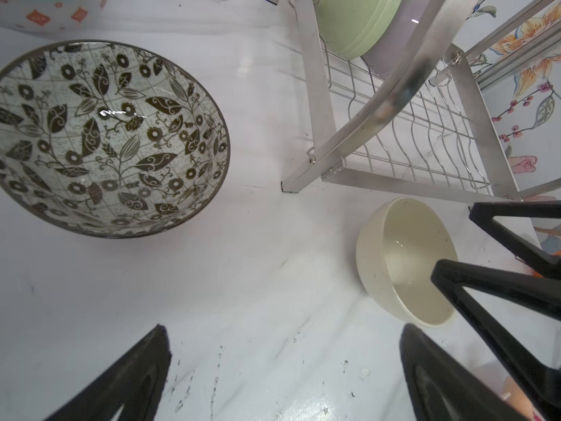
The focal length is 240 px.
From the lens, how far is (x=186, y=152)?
191 mm

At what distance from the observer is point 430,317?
217 mm

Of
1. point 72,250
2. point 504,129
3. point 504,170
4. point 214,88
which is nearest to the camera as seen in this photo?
point 72,250

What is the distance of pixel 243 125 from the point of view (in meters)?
0.24

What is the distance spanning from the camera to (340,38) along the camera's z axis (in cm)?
25.3

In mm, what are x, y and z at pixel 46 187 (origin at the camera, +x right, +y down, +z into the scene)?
(-130, -12, 134)

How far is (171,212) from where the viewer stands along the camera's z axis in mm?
166

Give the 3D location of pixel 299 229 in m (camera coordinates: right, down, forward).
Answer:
(0.020, 0.018, 0.243)

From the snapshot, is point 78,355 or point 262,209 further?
point 262,209

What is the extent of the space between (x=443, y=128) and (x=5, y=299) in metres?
0.59

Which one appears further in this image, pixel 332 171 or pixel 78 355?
pixel 332 171

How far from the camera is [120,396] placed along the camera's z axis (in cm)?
7.0

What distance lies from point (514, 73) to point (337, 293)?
0.82m

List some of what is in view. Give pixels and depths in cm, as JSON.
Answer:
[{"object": "cream bowl", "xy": [404, 262], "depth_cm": 28.1}]

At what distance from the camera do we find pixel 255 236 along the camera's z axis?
0.22 metres

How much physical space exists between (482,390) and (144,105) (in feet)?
0.75

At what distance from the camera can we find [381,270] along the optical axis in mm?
202

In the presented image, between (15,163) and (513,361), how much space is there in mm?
260
